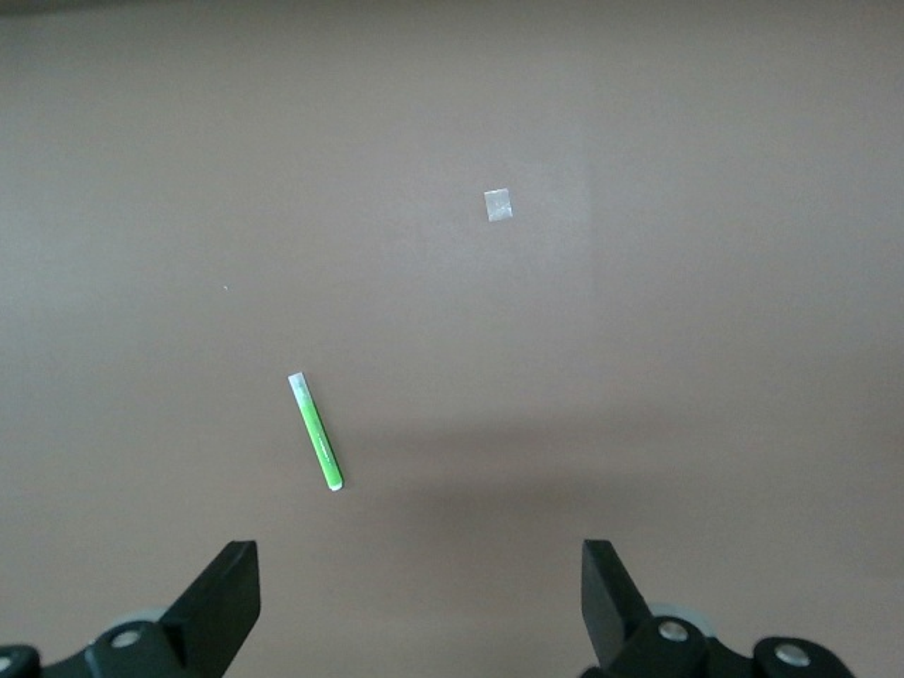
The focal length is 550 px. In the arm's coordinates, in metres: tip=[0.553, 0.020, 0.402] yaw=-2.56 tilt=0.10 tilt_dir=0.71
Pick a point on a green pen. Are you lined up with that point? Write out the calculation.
Green pen: pixel (300, 387)
Where the gripper would land: (485, 366)
Error right in the image: about -0.195 m
Error up in the image: about -0.021 m
Image right, in the arm's axes = (cos(yaw), sin(yaw)) = (cos(-2.56), sin(-2.56)) = (-0.836, -0.549)
Image up, in the arm's axes = (-sin(yaw), cos(yaw)) = (0.549, -0.836)
Move = error right * image right + error up * image up = -0.195 * (-0.836, -0.549) + (-0.021) * (0.549, -0.836) = (0.151, 0.125) m
New position = tip + move = (0.553, 0.020) + (0.151, 0.125) = (0.704, 0.145) m
Length of the move = sqrt(0.151^2 + 0.125^2) = 0.196 m
Lined up (within 0.02 m)? 0.196 >= 0.02, so no
